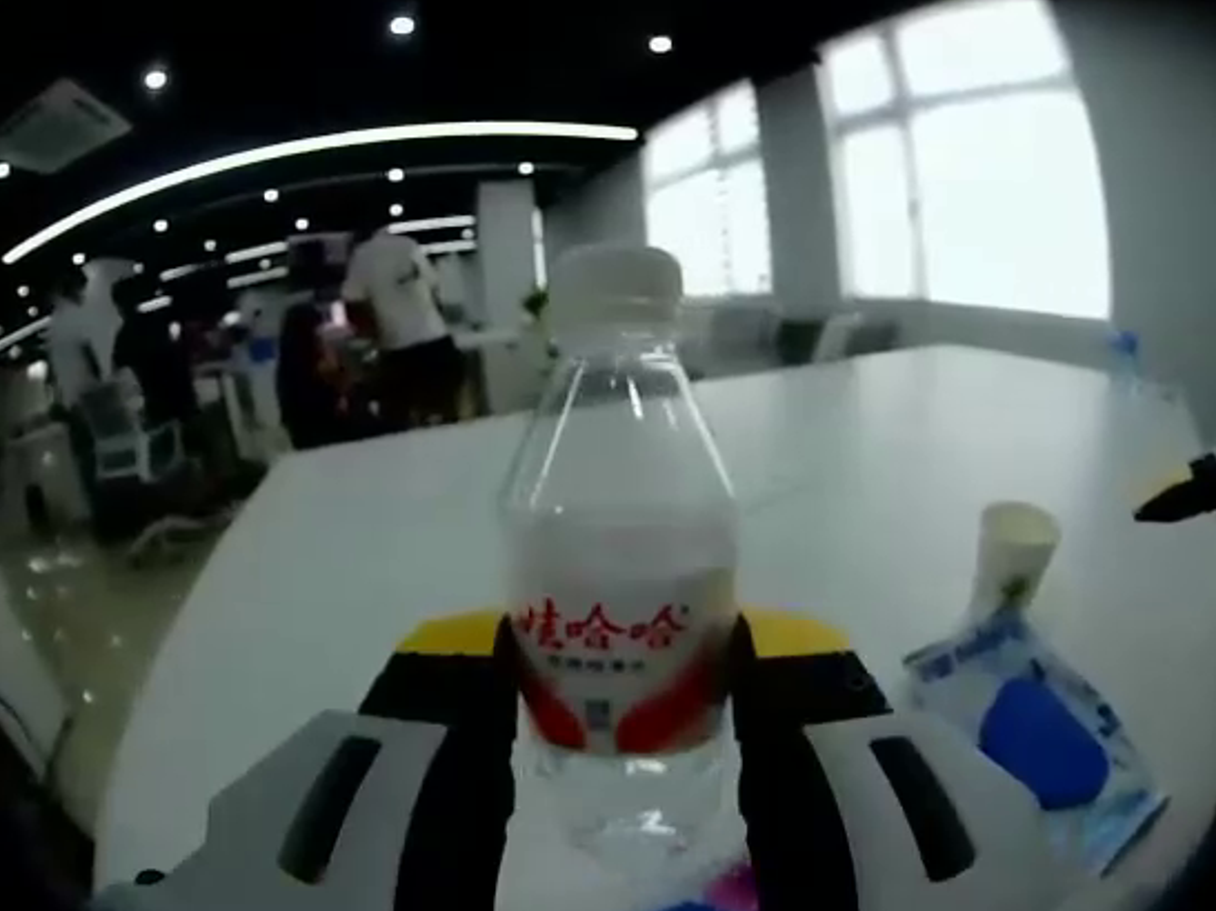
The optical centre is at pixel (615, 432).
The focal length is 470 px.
Suppose the camera sits at the origin with axes x right, y down, z forward. Where, in inches, is the bottle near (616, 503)? (0.0, 0.7, 3.5)
